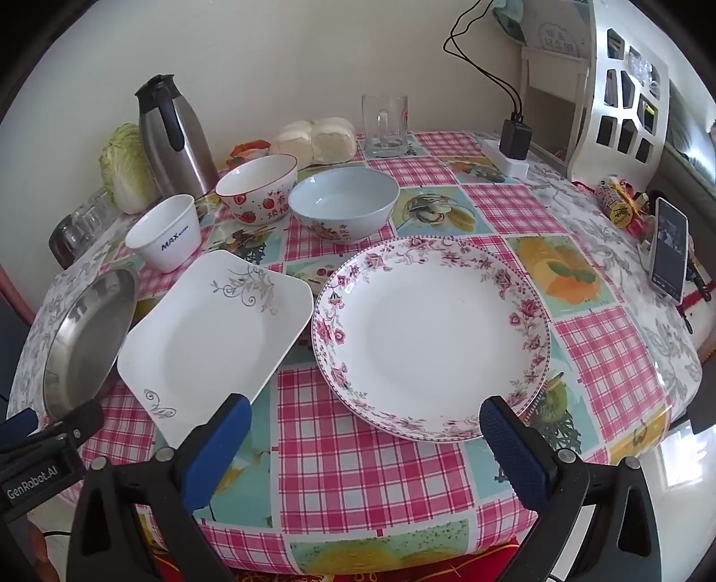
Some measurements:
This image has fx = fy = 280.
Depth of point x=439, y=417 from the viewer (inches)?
6.7 inches
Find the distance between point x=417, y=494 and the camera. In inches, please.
5.7 inches
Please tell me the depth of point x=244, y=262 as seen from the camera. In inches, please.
9.8 inches
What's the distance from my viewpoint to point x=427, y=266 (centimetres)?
24.9 centimetres
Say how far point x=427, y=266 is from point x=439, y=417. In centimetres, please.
13.9 centimetres
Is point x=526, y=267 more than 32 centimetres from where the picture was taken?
no
